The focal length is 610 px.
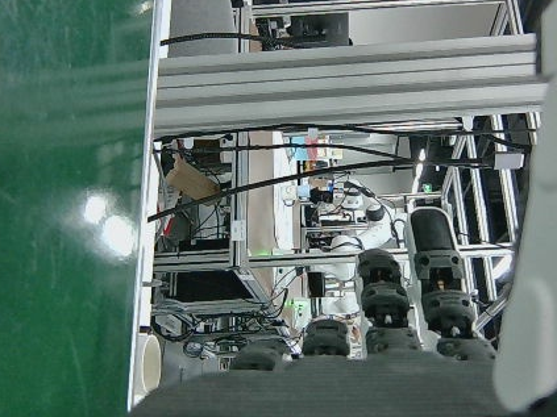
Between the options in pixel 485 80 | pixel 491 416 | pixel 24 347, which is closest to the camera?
pixel 491 416

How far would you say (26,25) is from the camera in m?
0.23

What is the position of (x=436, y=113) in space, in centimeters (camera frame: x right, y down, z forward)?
(12.5, -7.5, 47.6)

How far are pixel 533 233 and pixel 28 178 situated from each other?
0.20 meters

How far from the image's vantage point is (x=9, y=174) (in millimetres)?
209

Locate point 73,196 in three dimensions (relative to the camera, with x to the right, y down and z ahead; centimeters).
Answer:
(-8.3, -0.5, 25.5)

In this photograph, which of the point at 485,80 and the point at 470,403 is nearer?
the point at 470,403

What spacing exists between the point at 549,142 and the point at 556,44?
0.01 m

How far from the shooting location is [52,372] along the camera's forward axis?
23.0cm

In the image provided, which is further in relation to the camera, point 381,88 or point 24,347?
point 381,88

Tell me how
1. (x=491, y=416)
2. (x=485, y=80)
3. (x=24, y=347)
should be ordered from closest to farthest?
(x=491, y=416), (x=24, y=347), (x=485, y=80)

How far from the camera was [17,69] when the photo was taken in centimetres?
21.7

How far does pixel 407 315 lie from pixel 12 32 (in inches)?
6.78

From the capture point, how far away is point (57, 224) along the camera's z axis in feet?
0.79

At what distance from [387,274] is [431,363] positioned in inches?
5.73

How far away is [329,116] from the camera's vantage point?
479mm

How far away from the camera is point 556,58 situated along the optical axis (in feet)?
0.20

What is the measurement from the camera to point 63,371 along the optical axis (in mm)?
239

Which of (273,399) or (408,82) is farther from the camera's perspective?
(408,82)

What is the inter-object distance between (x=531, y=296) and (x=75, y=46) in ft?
0.81

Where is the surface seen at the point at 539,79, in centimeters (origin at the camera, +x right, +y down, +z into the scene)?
(20.4, -10.1, 46.2)

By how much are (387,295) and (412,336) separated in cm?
2.5

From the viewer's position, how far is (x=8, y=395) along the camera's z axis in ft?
0.66
